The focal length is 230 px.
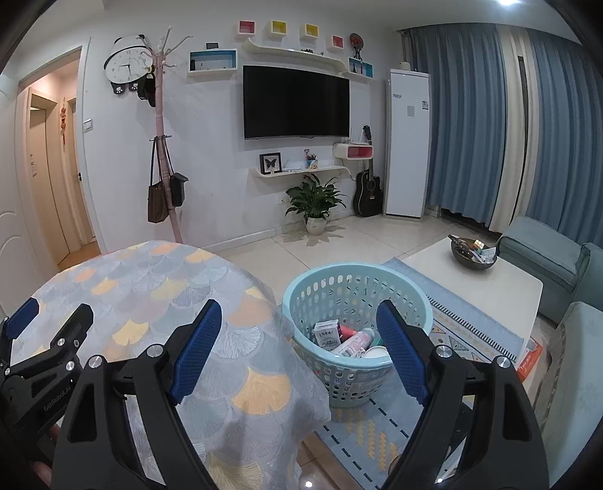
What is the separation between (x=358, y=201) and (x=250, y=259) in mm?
1359

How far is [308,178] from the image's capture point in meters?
2.086

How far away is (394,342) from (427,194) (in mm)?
2852

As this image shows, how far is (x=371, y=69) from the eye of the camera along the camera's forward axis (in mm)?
1913

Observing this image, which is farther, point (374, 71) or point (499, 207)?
point (374, 71)

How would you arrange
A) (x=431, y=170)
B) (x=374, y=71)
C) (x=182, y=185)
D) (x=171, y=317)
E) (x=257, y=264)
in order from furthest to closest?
(x=431, y=170) → (x=374, y=71) → (x=257, y=264) → (x=182, y=185) → (x=171, y=317)

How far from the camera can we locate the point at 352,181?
2.403 metres

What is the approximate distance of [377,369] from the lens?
0.284 m

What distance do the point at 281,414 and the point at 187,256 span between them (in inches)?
11.81

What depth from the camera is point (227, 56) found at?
1.261 metres

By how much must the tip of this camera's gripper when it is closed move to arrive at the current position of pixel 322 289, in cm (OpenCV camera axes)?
(4.4, 6.0, 36.5)

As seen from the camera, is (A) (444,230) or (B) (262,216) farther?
(A) (444,230)

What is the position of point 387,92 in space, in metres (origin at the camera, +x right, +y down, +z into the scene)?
(0.970, -1.719, 2.066)

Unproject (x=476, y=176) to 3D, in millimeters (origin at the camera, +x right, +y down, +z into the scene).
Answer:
(1876, -736, 1876)

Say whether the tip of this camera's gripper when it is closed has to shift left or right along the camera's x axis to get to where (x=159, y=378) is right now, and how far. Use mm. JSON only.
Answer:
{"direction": "left", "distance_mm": 48}

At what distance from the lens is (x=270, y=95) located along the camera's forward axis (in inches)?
60.89

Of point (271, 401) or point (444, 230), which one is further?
point (444, 230)

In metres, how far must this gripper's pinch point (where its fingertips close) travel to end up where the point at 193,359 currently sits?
0.069

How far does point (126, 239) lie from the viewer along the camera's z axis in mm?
1428

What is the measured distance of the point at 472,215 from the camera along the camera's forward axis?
2068 millimetres

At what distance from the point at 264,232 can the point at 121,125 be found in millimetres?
1519

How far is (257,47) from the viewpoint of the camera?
1282 millimetres

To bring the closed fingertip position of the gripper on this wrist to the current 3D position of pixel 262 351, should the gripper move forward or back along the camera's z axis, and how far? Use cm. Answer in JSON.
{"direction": "forward", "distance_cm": 8.2}

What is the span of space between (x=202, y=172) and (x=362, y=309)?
1.557 m

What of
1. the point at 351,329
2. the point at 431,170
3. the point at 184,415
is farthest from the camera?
the point at 431,170

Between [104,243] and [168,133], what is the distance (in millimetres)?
976

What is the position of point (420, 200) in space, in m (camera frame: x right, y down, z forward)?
(1.340, -0.502, 2.331)
